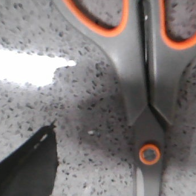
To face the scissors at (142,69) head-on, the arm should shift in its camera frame up.
